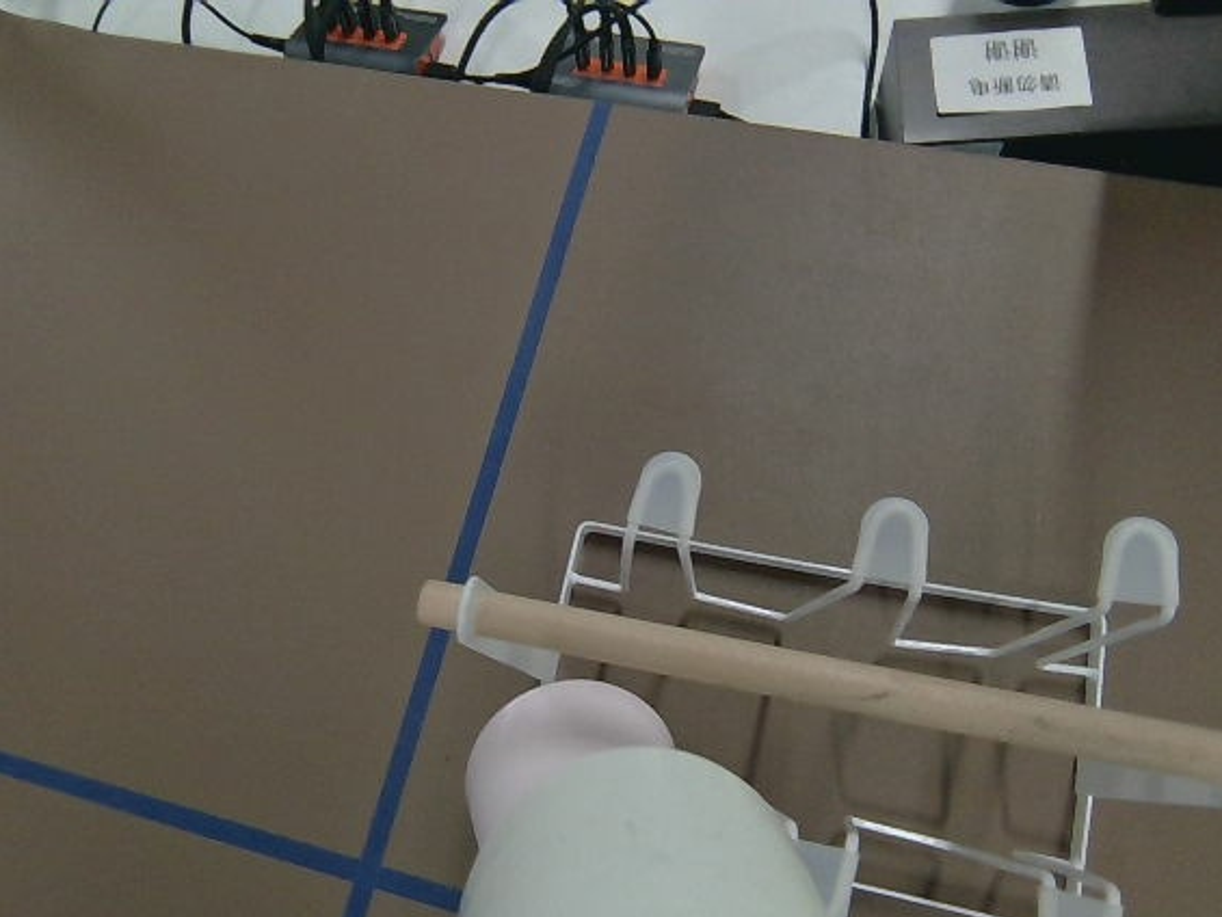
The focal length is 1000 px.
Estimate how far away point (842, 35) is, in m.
0.634
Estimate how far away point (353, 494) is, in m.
0.488
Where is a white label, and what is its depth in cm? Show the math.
Pixel: (1006, 70)
Opposite edges: (933, 77), (1087, 66)
Span in pixels = √((1087 - 933)² + (77 - 66)²) = 154 px
Actual span ≈ 8.0 cm
Distance from the camera = focal length × actual span / span in pixels = 1000 × 8.0 / 154 = 51.9 cm
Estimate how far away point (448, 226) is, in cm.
51.9
